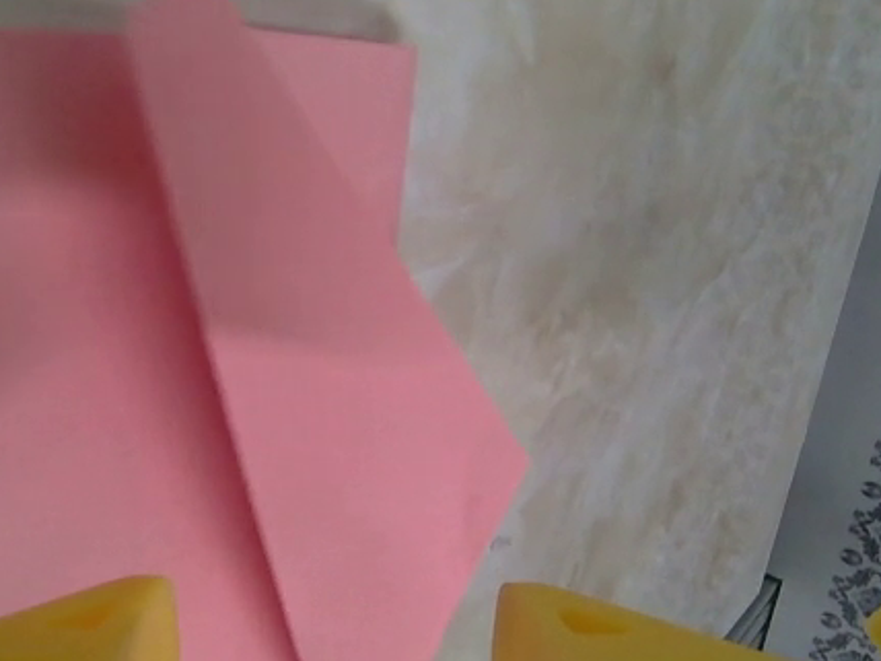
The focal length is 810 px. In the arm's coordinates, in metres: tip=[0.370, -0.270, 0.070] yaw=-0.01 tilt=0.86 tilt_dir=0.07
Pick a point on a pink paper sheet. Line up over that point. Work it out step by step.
Pink paper sheet: at (182, 367)
Going straight down, the gripper lands at: (79, 455)
Gap right in the picture ~ 0.021 m
Gap up in the picture ~ 0.008 m
Picture right, in the arm's axes = (cos(yaw), sin(yaw)) = (cos(-0.01), sin(-0.01)) = (1.000, -0.010)
Picture up, in the arm's axes = (-sin(yaw), cos(yaw)) = (0.010, 1.000)
Move = gap right * picture right + gap up * picture up = 0.021 * (1.000, -0.010) + 0.008 * (0.010, 1.000) = (0.021, 0.008) m
Target = tip + move = (0.370, -0.270) + (0.021, 0.008) = (0.391, -0.262) m
Distance to move = sqrt(0.021**2 + 0.008**2) = 0.022 m
Lined up to begin with (within 0.02 m)? 0.022 >= 0.02, so no
